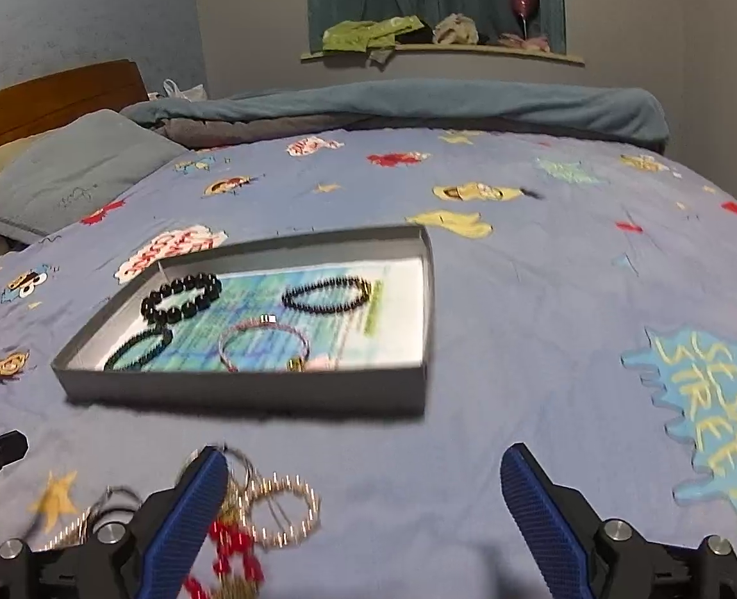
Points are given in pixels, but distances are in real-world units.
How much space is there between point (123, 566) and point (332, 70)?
245.2 cm

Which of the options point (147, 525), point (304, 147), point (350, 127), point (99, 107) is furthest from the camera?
point (99, 107)

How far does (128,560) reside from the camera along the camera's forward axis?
0.182 ft

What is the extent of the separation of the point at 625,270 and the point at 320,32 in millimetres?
2290

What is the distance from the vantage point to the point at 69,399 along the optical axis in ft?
0.838

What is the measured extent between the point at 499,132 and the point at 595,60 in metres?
1.446

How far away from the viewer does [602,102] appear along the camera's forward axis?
0.900 m

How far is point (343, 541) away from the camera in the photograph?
0.470 ft

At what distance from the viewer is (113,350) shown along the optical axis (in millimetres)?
309

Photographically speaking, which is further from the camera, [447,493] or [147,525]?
[447,493]

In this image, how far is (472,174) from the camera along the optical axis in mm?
624

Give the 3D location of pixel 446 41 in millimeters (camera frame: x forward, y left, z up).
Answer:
(1933, -455, 1536)

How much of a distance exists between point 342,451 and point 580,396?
0.140m

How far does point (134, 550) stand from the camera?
5.8 centimetres

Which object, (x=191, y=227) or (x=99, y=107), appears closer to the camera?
(x=191, y=227)

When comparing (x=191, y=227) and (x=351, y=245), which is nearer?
(x=351, y=245)

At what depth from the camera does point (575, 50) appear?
167.1cm

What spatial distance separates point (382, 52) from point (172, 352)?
218.9 centimetres

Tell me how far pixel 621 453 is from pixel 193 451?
23.7cm

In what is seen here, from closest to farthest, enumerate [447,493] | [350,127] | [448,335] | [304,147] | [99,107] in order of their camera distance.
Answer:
[447,493]
[448,335]
[304,147]
[350,127]
[99,107]

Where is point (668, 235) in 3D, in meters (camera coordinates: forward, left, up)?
(0.385, -0.372, 0.093)

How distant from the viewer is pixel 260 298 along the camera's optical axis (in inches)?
13.51

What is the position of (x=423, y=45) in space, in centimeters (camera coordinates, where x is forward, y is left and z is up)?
(188.6, -31.4, 145.3)
